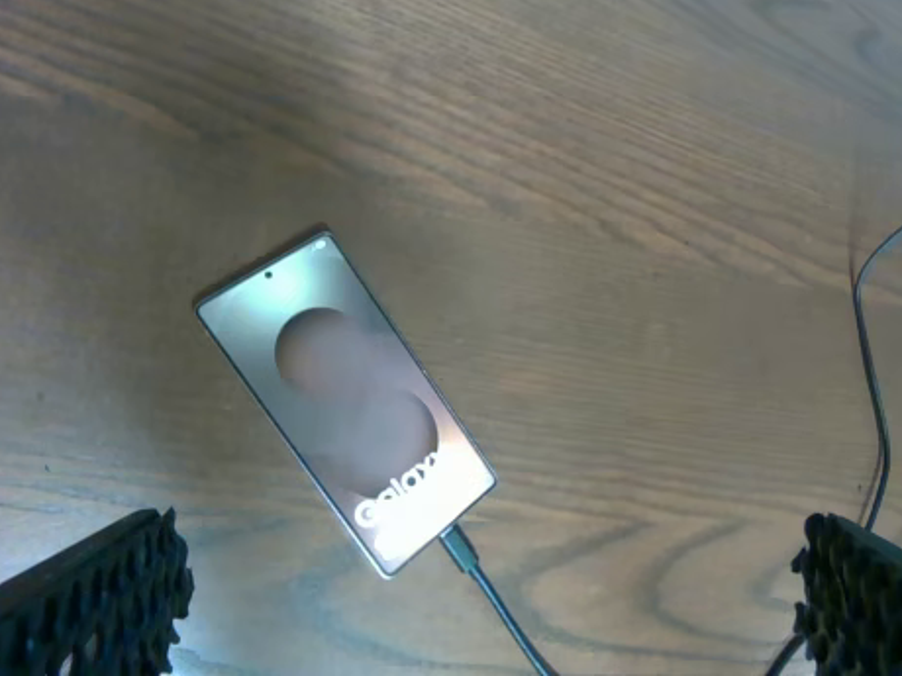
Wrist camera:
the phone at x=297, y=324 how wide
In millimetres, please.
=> About 77 millimetres
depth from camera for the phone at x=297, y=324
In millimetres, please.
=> About 319 millimetres
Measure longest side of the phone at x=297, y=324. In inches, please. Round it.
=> About 6 inches
